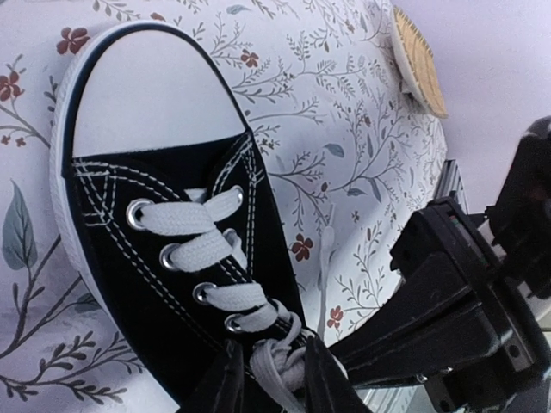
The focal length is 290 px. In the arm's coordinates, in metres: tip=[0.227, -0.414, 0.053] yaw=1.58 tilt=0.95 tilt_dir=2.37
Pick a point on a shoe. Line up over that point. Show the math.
Shoe: at (167, 217)
Going straight down, the gripper lands at: (268, 349)
Offset right in the image ~ -0.037 m
Offset up in the image ~ 0.045 m
Image right, in the arm's axes = (cos(yaw), sin(yaw)) = (cos(1.58), sin(1.58)) = (-0.009, 1.000)
Image up, in the arm's axes = (-sin(yaw), cos(yaw)) = (-1.000, -0.009)
Move = offset right * image right + offset up * image up = -0.037 * (-0.009, 1.000) + 0.045 * (-1.000, -0.009) = (-0.045, -0.037) m
Target = tip + move = (0.227, -0.414) + (-0.045, -0.037) = (0.182, -0.451) m
Length of the move = sqrt((-0.045)**2 + (-0.037)**2) = 0.058 m
Lined up already (within 0.02 m)? 0.058 >= 0.02, so no
